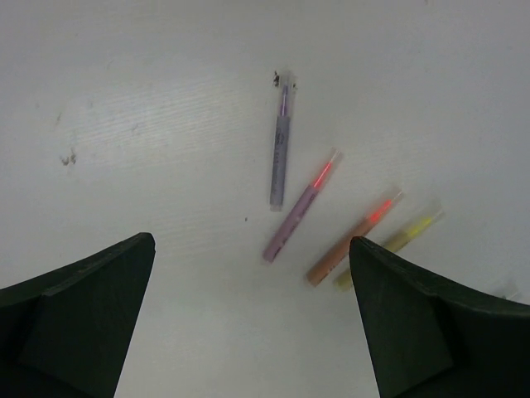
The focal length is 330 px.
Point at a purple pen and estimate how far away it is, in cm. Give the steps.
Position in the image: (278, 240)
Endpoints: (265, 260), (339, 151)
Size in pixels = sqrt((339 - 265)^2 + (260 - 151)^2) = 132 px
True size ≈ 11.5 cm
Distance = focal length * true size / size in pixels = 330 * 11.5 / 132 = 28.8 cm
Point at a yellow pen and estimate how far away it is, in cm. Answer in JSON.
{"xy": [431, 213], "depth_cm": 28.9}
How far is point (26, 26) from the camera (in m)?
0.267
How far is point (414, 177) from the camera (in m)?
0.286
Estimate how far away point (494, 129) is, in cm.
28.2
